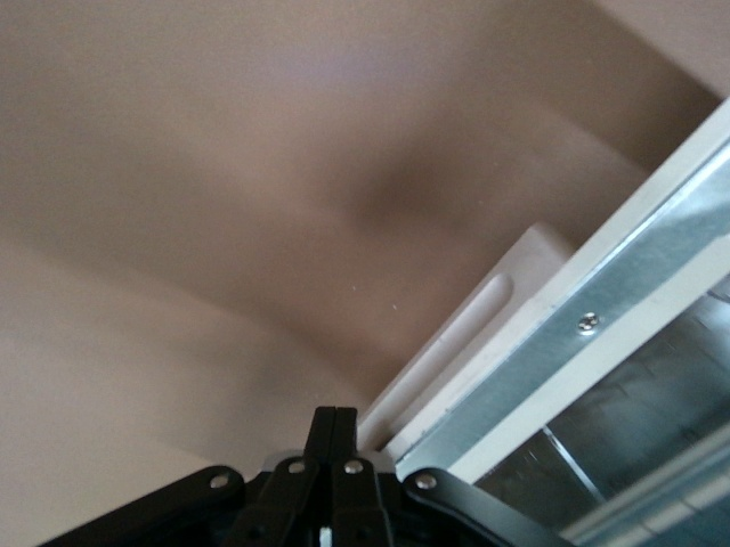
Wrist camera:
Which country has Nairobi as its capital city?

Nairobi is the capital city of Kenya.

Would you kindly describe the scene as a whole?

A black mechanical gripper with visible screws reaches in from the bottom of the view. To the right, a pale structure with a metallic strip and a screw runs diagonally beside a dark, reflective area. The rest of the background is a smooth beige-brown surface crossed by soft shadows.

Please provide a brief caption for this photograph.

Black gripper near a pale-edged metal frame

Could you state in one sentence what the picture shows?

The picture shows a black gripper in front of a slanted white and metallic frame, with a plain beige-brown surface behind it.

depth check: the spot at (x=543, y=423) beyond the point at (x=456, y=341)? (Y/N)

N

